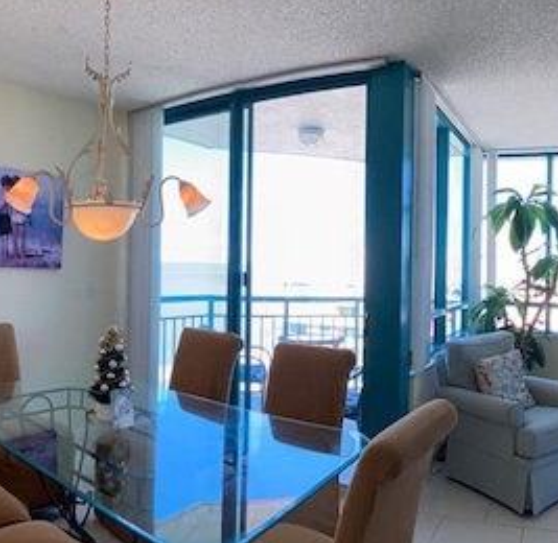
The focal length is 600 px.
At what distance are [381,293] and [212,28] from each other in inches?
66.6

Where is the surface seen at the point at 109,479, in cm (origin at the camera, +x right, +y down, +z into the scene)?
(-53, 65, 189)

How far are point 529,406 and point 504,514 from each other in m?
0.85

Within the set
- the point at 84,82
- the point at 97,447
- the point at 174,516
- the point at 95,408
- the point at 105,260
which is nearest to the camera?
the point at 174,516

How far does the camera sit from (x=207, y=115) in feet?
13.9

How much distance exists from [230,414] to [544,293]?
11.9ft

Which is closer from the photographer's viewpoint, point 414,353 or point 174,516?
point 174,516

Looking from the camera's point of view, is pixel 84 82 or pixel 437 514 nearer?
pixel 437 514

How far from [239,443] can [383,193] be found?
1.76 metres

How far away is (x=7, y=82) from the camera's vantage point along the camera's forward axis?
3.83 meters

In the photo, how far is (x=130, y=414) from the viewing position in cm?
257

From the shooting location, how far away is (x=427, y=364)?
382 centimetres

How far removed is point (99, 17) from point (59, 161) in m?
1.63

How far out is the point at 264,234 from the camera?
4055 millimetres

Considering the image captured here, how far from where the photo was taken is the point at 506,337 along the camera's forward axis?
415 centimetres

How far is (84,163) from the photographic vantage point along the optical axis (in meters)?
4.41

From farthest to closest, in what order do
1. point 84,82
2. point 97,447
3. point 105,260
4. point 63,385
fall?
point 105,260 → point 84,82 → point 63,385 → point 97,447

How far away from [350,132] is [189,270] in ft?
5.02

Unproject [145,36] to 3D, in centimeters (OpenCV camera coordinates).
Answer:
(-68, -120, 302)

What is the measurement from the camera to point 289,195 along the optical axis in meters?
4.07

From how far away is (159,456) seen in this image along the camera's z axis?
2.11m

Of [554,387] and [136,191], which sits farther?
[136,191]

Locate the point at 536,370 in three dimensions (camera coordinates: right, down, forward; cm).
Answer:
(234, 90, 545)
